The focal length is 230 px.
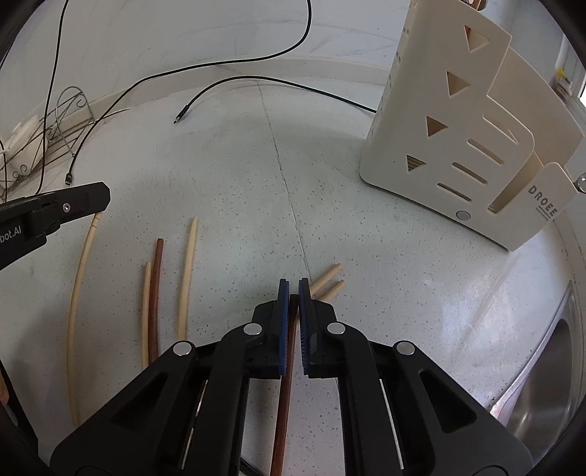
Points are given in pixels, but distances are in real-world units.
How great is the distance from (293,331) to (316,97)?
0.283 m

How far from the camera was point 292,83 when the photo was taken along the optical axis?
27.9cm

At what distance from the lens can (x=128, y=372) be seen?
0.318 feet

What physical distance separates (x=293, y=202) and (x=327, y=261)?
0.176 feet

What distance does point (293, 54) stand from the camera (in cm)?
27.0

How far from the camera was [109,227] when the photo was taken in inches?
5.88

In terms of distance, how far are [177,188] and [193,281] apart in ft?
0.284

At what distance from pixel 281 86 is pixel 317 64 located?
0.078 metres

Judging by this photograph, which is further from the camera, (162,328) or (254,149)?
(254,149)

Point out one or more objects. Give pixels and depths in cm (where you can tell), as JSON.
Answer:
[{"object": "cream utensil holder", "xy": [457, 121], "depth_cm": 10.4}, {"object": "dark brown chopstick", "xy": [284, 402], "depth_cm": 10.0}, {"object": "steel sink", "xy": [541, 384]}]

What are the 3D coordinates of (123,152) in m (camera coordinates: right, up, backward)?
(-0.197, 0.092, -0.198)

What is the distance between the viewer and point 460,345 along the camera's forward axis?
0.391 ft

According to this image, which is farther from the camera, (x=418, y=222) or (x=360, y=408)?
(x=418, y=222)

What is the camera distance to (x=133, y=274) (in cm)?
13.2

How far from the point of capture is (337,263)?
0.488ft

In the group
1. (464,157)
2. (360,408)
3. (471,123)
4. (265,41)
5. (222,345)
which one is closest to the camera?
(360,408)

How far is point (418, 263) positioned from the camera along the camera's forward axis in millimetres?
153

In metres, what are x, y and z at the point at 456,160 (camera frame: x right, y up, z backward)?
(0.122, 0.052, -0.127)
